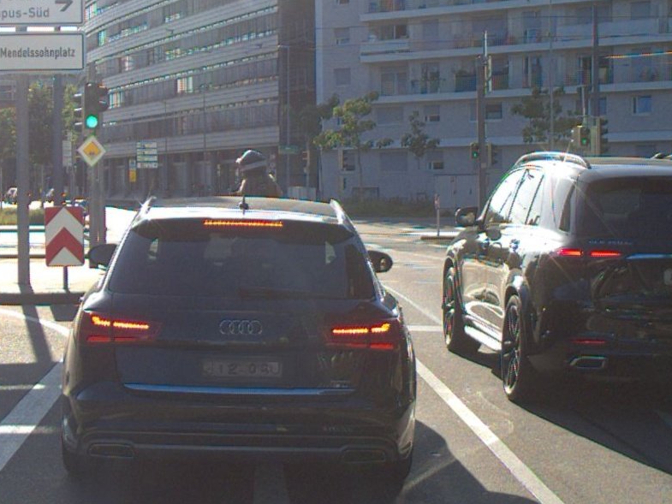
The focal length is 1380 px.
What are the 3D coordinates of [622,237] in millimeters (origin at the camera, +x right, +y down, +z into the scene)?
(1921, -98, 9366)

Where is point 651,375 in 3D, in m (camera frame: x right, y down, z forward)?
(2.13, 0.79, 9.48)

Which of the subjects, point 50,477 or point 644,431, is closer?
point 50,477

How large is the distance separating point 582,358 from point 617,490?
2.25m

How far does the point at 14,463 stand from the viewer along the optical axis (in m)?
7.71

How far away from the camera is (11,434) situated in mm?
8498

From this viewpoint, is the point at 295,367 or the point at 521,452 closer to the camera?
the point at 295,367

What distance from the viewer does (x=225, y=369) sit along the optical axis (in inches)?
257

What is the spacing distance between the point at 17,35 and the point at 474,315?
903 centimetres

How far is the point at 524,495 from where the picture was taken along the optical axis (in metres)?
7.06

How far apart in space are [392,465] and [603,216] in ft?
10.2

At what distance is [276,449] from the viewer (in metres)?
6.49

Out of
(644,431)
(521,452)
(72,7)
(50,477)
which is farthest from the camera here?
(72,7)

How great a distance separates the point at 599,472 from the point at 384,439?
1.76m

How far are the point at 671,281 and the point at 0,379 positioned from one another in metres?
5.18

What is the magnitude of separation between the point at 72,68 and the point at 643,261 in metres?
11.6

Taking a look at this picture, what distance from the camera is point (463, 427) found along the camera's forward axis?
901cm

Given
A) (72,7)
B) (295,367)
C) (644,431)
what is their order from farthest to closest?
(72,7), (644,431), (295,367)

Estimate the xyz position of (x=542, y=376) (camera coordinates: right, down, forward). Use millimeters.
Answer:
(1458, 843, 9907)

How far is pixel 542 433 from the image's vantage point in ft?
29.2

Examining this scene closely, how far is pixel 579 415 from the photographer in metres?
9.73

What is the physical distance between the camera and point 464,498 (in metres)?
7.12

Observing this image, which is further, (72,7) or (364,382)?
(72,7)
